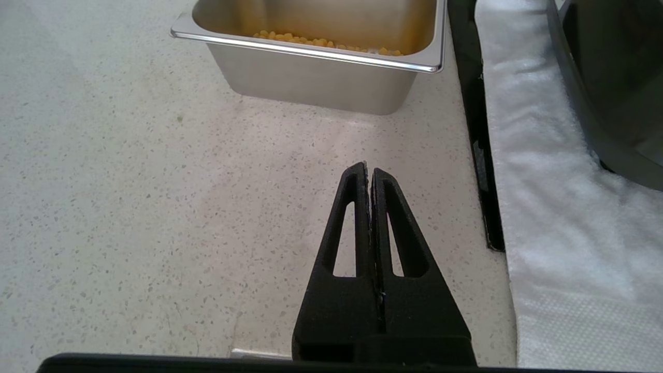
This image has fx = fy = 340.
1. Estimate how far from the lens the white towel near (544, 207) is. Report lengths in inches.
approx. 12.9 in
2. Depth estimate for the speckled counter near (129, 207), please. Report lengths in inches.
approx. 13.3 in
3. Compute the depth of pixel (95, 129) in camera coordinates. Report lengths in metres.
approx. 0.385 m
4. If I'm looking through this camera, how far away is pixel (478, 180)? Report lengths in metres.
approx. 0.353 m
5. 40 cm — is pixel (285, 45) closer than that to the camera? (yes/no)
yes
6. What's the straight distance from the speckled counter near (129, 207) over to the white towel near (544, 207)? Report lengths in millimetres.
approx. 414 mm
